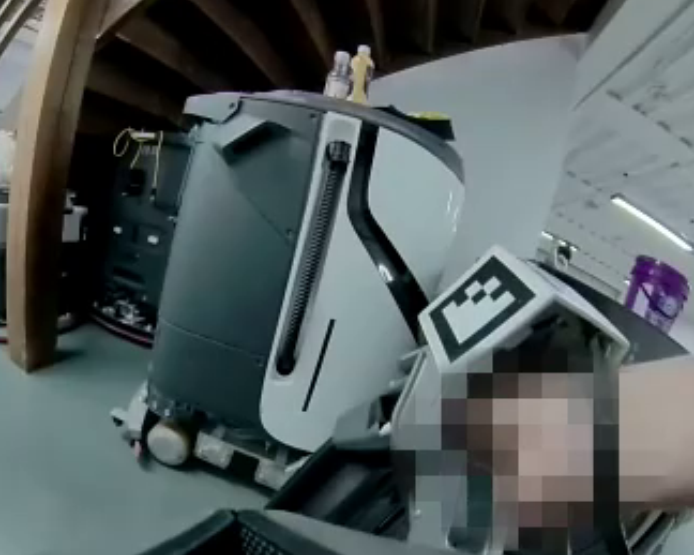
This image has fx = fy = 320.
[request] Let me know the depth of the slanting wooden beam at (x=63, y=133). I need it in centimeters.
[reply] Approximately 80cm.
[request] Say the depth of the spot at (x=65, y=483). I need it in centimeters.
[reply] Approximately 52cm.
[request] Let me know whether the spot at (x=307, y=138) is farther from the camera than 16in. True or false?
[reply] True.
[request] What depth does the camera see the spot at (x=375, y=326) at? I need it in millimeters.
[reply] Approximately 746mm.
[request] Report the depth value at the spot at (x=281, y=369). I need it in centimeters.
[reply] Approximately 72cm.
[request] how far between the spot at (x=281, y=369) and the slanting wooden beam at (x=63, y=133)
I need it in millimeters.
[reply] Approximately 1051mm.
